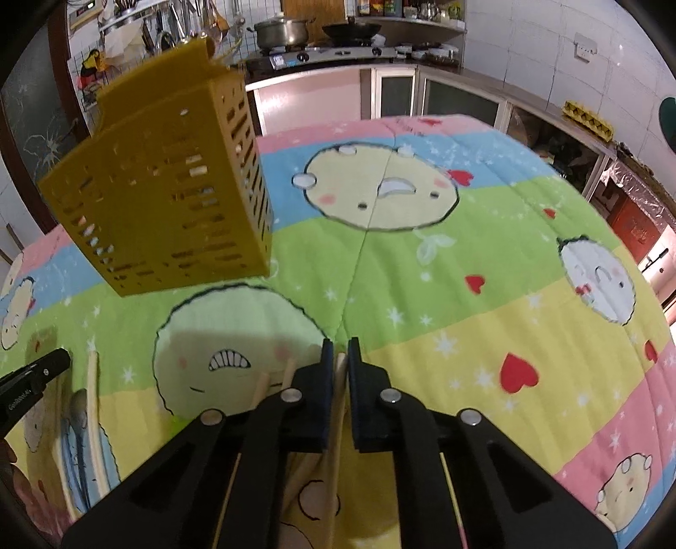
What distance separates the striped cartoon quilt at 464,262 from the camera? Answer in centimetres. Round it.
Roughly 16 cm from the viewpoint.
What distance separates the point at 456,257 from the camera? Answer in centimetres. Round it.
Roughly 17 cm from the viewpoint.
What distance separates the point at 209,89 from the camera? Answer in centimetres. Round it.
Roughly 8 cm from the viewpoint.
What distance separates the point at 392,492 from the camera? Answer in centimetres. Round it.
Roughly 9 cm from the viewpoint.
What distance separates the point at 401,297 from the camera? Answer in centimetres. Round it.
Roughly 15 cm from the viewpoint.
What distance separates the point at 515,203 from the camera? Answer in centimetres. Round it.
Roughly 20 cm from the viewpoint.
